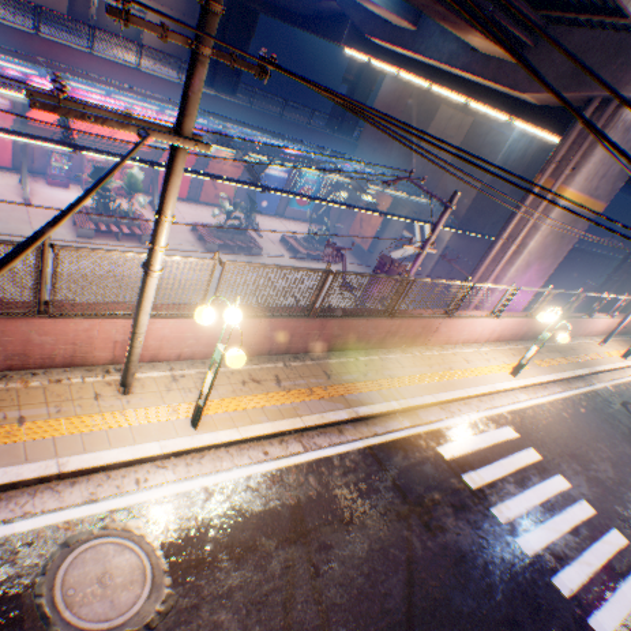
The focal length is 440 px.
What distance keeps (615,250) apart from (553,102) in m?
61.6

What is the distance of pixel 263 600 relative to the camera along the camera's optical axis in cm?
538

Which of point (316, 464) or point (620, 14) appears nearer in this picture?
point (316, 464)

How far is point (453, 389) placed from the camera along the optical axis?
11561mm

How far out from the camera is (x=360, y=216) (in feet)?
115

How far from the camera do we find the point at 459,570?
7.03m

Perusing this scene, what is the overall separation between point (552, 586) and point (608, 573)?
5.78ft

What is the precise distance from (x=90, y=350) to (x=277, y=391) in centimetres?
347

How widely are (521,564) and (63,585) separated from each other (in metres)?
7.33

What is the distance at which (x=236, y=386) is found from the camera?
325 inches

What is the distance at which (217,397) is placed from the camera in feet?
25.6

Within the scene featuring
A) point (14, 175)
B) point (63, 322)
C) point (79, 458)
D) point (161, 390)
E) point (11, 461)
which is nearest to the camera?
point (11, 461)

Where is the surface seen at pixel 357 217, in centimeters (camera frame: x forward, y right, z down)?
(3511, 323, -761)

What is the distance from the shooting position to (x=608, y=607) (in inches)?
302

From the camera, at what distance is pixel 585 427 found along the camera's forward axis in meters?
13.3

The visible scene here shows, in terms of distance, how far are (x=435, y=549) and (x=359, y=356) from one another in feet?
16.0

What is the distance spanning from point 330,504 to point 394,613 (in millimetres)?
1772

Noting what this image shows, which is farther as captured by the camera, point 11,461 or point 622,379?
point 622,379

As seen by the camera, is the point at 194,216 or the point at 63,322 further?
the point at 194,216

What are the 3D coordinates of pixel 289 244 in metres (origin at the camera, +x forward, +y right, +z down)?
(31.24, -1.91, -4.93)

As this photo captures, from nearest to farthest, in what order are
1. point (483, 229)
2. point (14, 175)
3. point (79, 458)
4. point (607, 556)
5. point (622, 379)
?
point (79, 458)
point (607, 556)
point (622, 379)
point (14, 175)
point (483, 229)

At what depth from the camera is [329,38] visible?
25869 mm

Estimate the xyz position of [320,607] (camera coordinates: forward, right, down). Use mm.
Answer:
(5603, 64, 3910)
